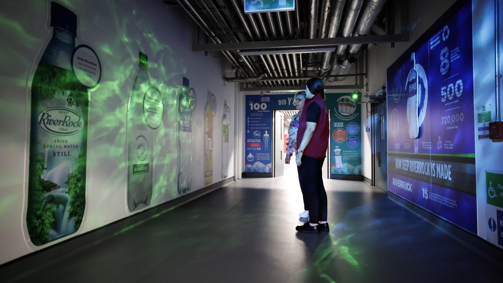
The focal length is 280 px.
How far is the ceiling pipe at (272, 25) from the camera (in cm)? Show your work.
Edges: (268, 12), (275, 38)
Real size ≈ 38.4 cm
Size in pixels = √((275 - 268)² + (38 - 12)²) = 27 px
Distance = focal length × real size / size in pixels = 280 × 38.4 / 27 = 398.2 cm
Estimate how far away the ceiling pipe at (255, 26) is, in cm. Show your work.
Edges: (249, 13), (261, 39)
Real size ≈ 40.5 cm
Size in pixels = √((261 - 249)² + (39 - 13)²) = 29 px
Distance = focal length × real size / size in pixels = 280 × 40.5 / 29 = 391.0 cm
